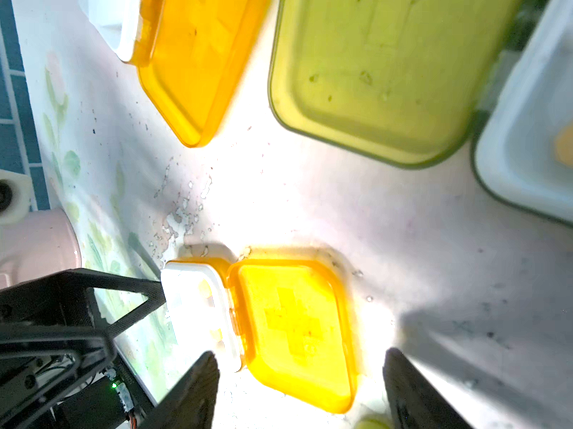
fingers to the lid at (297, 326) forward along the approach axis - 3 centimetres
